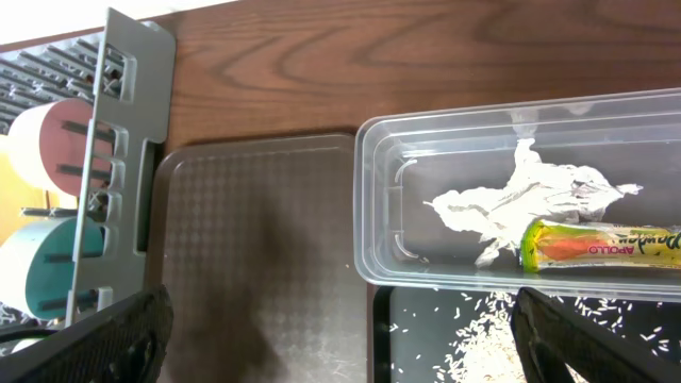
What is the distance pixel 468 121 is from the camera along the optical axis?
297mm

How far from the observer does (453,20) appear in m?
0.377

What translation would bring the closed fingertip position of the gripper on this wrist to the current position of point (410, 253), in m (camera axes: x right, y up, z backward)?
(0.074, -0.030, -0.258)

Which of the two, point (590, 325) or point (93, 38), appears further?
point (93, 38)

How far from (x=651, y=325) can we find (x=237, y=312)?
39.8 cm

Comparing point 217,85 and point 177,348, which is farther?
point 217,85

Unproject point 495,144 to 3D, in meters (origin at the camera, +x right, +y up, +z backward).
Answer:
(0.154, 0.045, -0.335)

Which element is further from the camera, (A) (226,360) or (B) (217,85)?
(B) (217,85)

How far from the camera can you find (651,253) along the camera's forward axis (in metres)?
0.267

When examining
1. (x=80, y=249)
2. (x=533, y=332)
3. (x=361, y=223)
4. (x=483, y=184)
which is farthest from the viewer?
(x=80, y=249)

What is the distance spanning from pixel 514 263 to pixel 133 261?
0.428 meters

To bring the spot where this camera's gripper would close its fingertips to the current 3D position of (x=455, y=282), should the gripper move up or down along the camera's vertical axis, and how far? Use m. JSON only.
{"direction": "down", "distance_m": 0.033}

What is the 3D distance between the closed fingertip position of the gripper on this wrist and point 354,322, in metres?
0.285

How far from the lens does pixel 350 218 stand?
0.378m

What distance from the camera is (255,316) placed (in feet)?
1.301

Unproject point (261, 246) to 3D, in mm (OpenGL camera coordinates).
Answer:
(-90, -66, -407)

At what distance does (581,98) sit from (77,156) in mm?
526

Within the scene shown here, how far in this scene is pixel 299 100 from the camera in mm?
421

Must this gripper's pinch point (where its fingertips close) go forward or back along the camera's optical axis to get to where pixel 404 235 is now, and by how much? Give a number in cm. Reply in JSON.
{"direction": "forward", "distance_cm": 26.2}

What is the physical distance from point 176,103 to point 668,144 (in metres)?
0.554

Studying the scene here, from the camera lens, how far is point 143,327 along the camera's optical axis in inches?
3.25

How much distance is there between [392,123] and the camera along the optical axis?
0.942ft

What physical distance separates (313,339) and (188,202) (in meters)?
0.234

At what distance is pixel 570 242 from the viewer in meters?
0.284

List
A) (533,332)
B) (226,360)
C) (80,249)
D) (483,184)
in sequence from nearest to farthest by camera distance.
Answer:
(533,332)
(483,184)
(80,249)
(226,360)

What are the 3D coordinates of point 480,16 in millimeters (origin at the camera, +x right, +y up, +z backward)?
(154, 187, -368)
